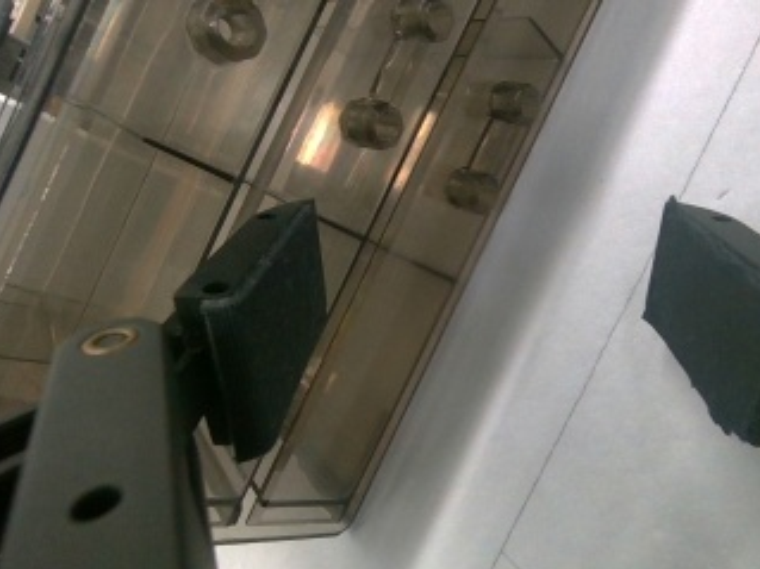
Please tell me the depth of the small drawer knobs as seen from the camera. 11 cm
